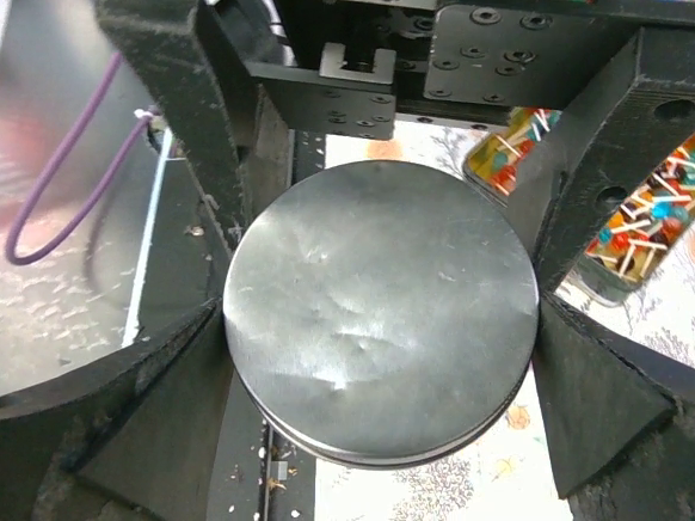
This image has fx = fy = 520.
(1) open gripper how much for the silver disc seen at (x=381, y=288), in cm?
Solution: 7.9 cm.
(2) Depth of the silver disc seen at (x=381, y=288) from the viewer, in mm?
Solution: 133 mm.
